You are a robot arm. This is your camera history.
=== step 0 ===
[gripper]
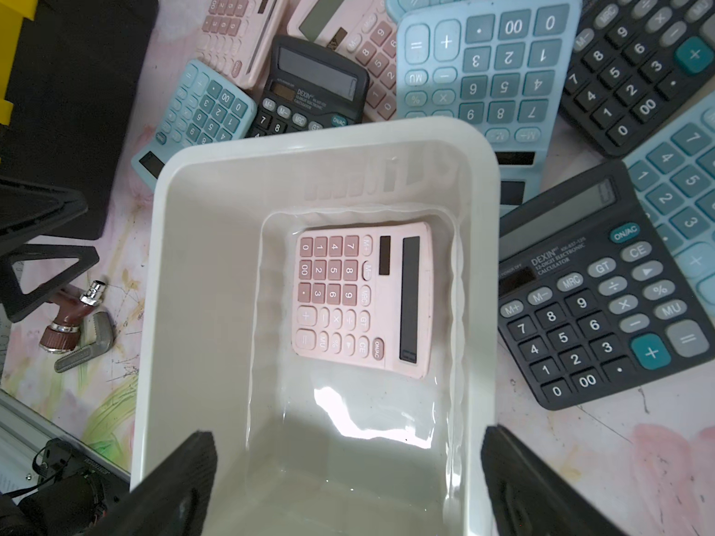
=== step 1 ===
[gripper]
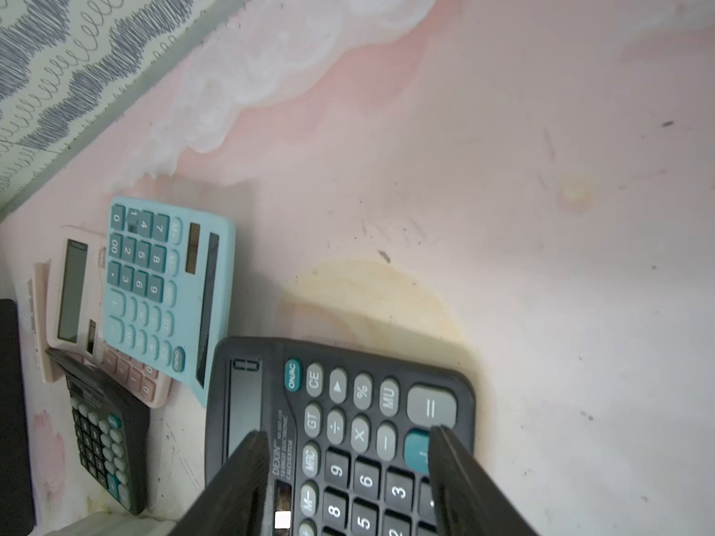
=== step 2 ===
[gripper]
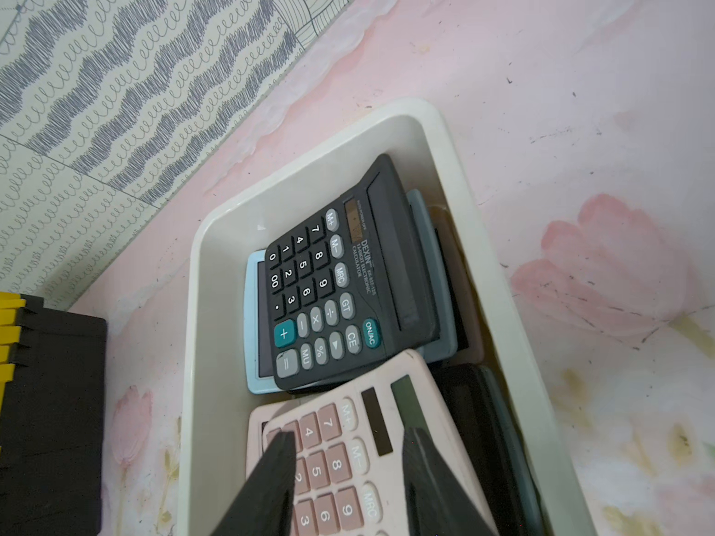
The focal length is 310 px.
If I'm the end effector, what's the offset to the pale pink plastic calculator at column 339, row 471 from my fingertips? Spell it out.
five millimetres to the left, ninety-six millimetres down, fifty-two millimetres forward
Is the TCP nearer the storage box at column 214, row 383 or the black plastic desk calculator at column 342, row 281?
the black plastic desk calculator
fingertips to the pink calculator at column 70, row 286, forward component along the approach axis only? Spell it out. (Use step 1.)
one hundred ninety-one millimetres
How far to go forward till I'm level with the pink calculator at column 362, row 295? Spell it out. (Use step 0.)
one hundred eighty-one millimetres
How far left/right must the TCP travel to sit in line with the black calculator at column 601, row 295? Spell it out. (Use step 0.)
one hundred eighty-four millimetres to the right
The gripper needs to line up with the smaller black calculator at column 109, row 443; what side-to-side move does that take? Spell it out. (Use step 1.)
two hundred twenty-four millimetres to the left
